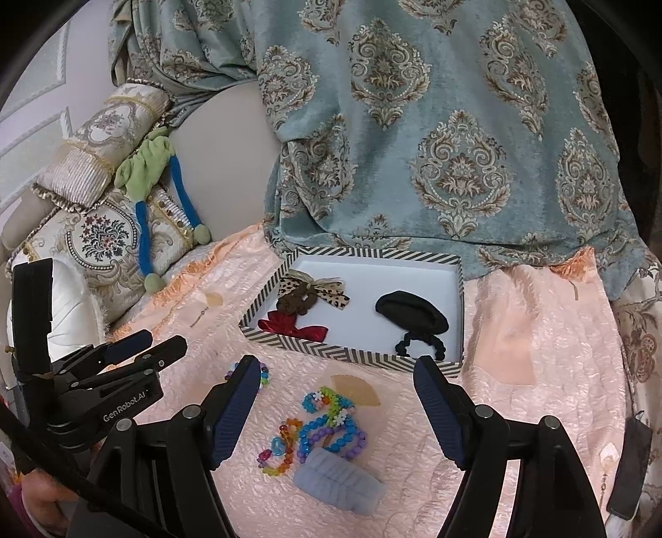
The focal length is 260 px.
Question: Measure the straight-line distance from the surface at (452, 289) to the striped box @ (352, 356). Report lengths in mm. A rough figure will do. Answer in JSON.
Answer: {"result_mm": 215}

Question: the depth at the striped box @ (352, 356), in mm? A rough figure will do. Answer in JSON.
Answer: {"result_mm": 324}

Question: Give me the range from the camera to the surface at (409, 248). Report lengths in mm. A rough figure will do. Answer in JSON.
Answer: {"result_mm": 491}

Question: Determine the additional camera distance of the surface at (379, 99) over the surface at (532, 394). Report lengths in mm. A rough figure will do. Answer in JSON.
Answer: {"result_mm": 163}

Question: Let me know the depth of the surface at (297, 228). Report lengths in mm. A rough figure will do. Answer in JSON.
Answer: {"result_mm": 601}

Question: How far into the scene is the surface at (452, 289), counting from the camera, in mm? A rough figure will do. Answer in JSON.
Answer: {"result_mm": 403}

